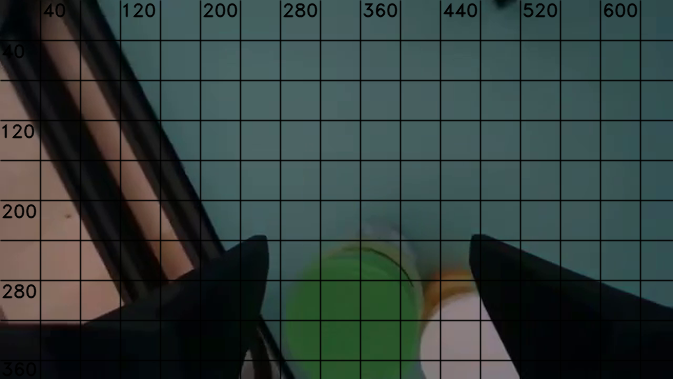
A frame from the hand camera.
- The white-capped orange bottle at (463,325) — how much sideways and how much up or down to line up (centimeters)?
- 4.6 cm to the right and 5.3 cm down, then it's aligned.
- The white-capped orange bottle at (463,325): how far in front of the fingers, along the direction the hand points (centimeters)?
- 2.7 cm in the pointing direction.
